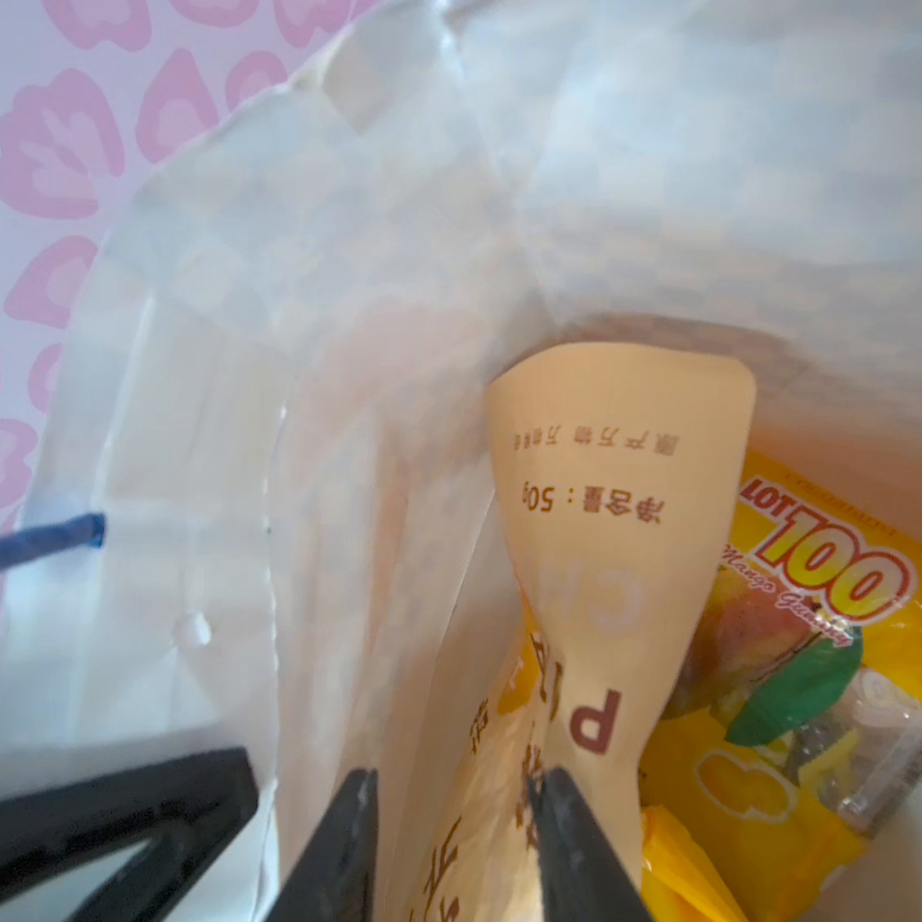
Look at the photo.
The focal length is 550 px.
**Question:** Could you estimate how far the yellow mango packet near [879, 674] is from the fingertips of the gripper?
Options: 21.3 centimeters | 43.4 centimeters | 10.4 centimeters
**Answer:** 21.3 centimeters

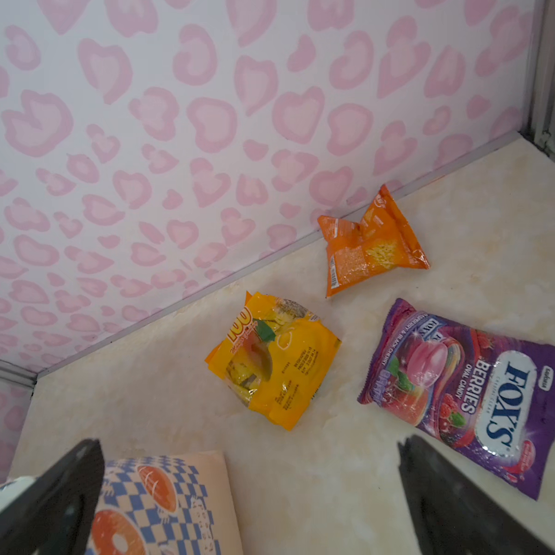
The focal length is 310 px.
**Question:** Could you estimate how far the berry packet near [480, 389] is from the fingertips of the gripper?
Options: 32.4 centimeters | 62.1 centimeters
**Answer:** 32.4 centimeters

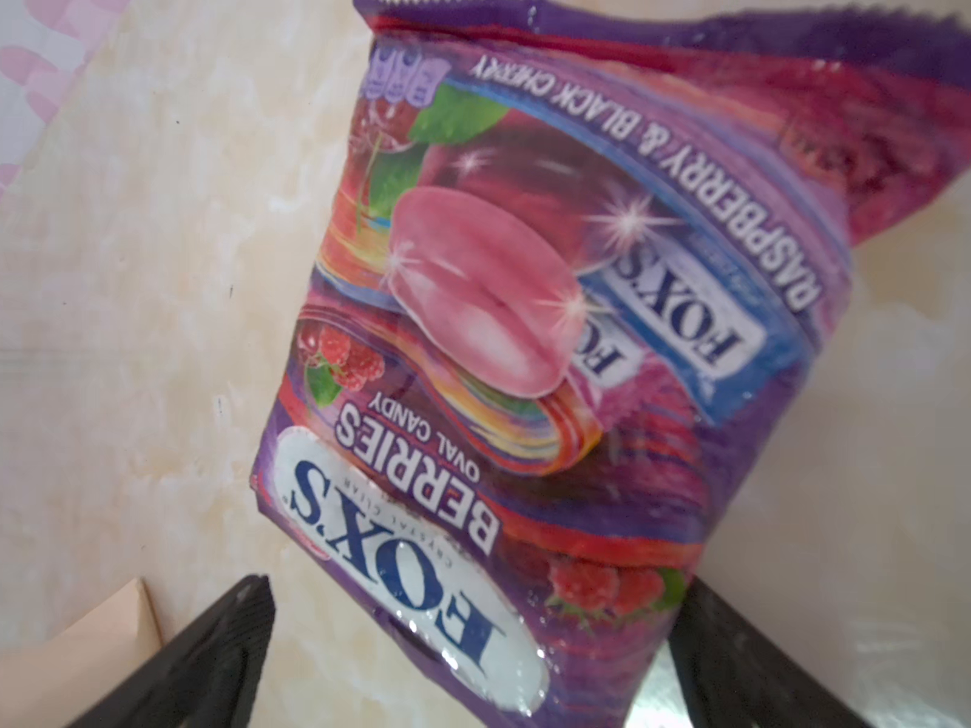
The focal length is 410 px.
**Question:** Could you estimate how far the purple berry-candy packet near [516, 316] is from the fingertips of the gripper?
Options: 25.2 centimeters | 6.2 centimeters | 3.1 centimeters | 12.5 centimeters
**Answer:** 6.2 centimeters

